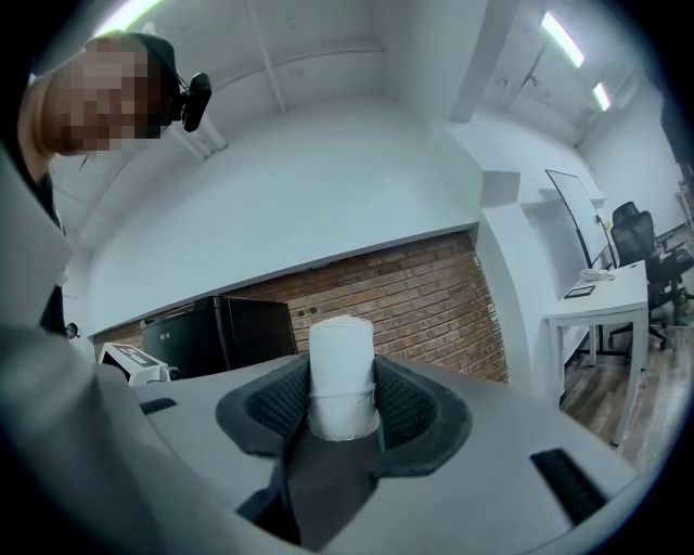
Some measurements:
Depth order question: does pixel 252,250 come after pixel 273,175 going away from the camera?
no
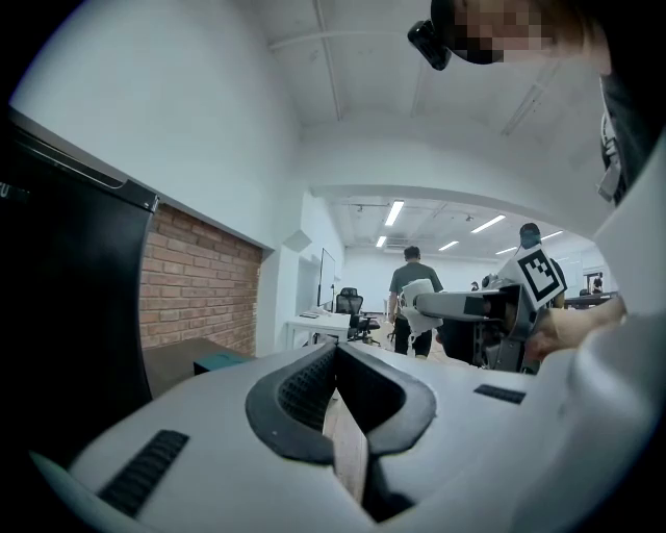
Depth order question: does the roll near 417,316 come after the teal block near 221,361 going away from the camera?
no
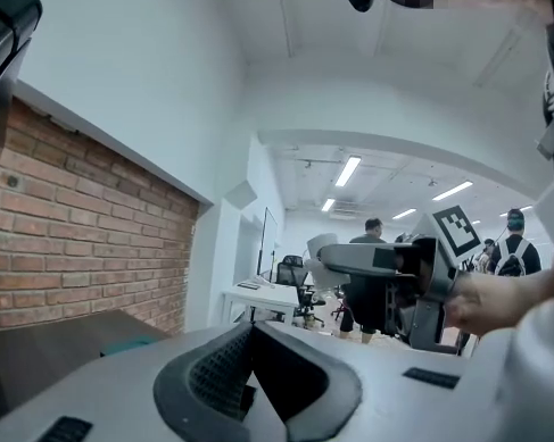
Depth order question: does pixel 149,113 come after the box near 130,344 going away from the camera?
yes
